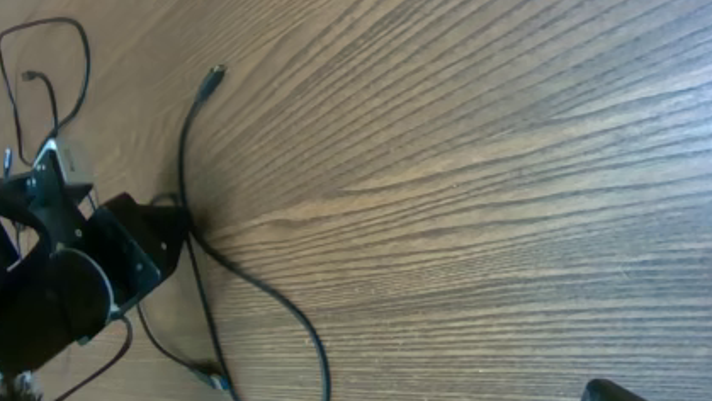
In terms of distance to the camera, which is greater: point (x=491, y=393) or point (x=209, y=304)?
Point (x=209, y=304)
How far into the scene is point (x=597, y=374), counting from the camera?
26.3 centimetres
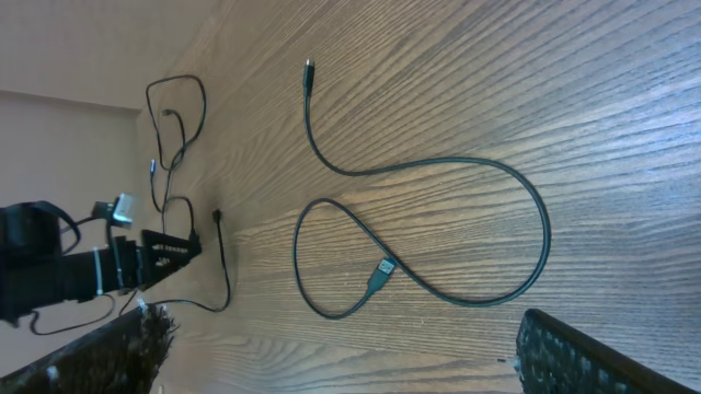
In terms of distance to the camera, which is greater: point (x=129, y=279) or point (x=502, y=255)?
Point (x=129, y=279)
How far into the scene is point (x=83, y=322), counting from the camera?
77.7 centimetres
